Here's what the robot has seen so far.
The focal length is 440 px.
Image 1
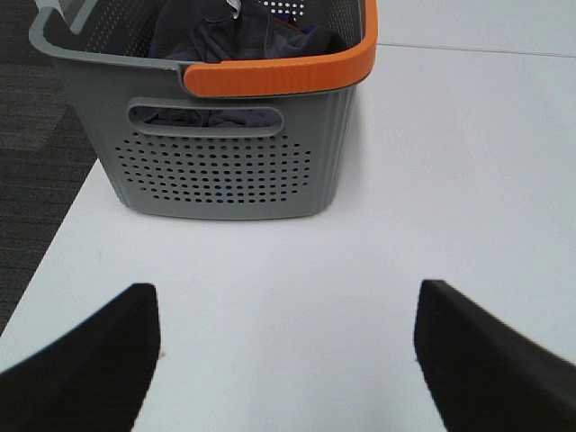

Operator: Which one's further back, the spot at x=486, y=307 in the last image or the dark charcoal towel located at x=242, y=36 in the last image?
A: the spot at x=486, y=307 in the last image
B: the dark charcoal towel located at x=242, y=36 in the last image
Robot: B
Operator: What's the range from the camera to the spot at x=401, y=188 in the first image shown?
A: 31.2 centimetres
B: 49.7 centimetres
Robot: B
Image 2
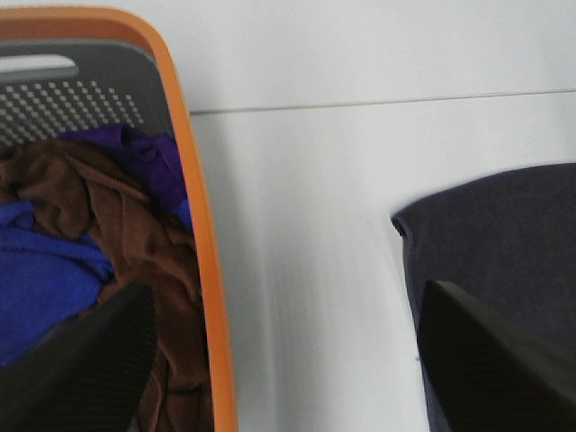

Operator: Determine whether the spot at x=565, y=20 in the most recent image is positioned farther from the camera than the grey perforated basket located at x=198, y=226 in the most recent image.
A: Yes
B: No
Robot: A
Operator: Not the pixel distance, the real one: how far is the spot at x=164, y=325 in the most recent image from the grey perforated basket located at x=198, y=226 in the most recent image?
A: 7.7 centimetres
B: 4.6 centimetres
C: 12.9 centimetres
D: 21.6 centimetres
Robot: C
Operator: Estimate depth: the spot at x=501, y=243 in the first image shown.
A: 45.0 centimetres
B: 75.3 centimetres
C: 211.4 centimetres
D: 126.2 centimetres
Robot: A
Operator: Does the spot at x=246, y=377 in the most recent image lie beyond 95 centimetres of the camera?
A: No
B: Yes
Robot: A
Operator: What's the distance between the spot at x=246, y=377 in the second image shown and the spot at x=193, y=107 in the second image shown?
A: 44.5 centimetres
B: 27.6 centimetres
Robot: B
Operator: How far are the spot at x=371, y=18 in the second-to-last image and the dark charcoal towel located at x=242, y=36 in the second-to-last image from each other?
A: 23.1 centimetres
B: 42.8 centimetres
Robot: A
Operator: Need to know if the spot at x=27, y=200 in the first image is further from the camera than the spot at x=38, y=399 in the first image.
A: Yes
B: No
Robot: A
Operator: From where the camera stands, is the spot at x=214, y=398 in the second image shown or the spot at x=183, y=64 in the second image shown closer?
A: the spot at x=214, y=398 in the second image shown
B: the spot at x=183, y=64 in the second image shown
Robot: A
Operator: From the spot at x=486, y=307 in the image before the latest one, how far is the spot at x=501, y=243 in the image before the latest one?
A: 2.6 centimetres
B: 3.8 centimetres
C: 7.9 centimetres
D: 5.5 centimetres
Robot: C
